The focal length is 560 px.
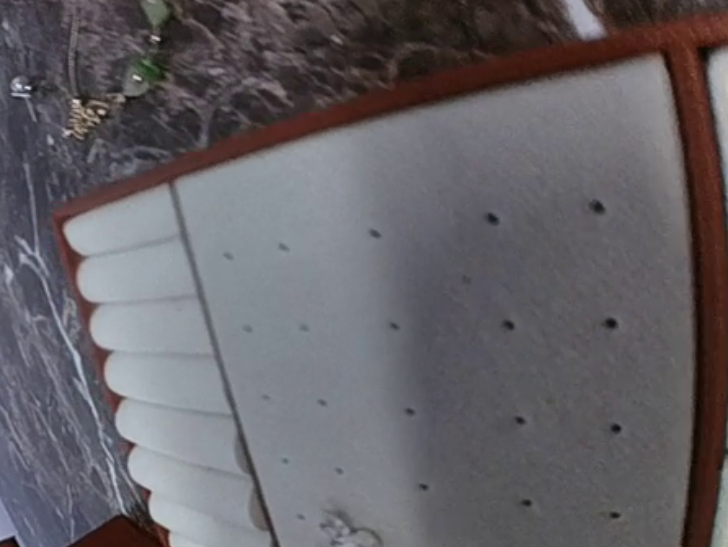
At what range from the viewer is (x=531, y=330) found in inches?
2.83

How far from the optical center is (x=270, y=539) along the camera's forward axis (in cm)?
12.4

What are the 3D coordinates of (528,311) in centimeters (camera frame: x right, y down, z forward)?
(2.2, 0.5, 7.2)

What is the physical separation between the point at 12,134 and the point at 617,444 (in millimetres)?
234

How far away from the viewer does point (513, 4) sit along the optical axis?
82mm

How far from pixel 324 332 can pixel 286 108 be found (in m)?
0.050

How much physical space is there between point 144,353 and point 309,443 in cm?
5.7

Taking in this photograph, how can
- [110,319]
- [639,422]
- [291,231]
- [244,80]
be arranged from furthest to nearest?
[110,319]
[244,80]
[291,231]
[639,422]

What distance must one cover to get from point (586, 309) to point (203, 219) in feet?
0.231

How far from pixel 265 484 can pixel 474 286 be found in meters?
0.070

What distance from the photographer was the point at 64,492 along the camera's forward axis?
289mm

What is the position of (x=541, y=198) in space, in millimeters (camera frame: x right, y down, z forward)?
(22, -9, 67)

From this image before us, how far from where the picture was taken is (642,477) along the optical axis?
6.7cm

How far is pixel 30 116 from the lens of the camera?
18.2 centimetres

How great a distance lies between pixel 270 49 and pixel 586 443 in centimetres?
9.5

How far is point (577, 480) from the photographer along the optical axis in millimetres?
73

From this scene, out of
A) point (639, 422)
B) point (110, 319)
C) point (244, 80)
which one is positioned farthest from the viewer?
point (110, 319)

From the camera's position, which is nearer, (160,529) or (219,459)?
(219,459)

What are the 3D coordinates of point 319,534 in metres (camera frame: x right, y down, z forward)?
(-0.009, 0.055, 0.110)

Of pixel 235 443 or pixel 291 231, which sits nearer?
pixel 291 231

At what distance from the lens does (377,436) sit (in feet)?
0.304

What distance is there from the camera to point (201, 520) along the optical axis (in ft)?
0.461
